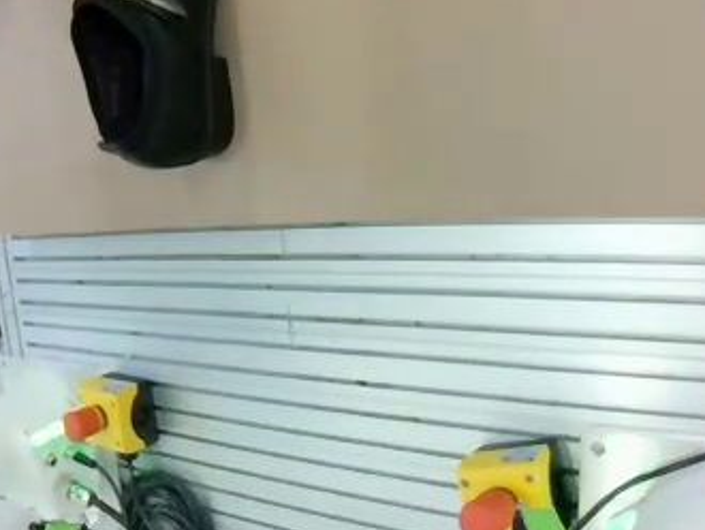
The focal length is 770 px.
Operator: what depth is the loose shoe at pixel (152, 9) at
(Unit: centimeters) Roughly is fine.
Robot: 50 cm
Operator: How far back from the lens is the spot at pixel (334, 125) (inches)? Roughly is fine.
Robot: 21 in
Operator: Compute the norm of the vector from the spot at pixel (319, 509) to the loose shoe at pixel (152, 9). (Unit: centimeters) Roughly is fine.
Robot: 52 cm
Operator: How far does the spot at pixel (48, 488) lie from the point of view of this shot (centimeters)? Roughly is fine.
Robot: 91 cm
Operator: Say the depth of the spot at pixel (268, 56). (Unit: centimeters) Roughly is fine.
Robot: 54 cm
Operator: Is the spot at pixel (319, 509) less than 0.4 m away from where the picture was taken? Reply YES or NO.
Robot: NO
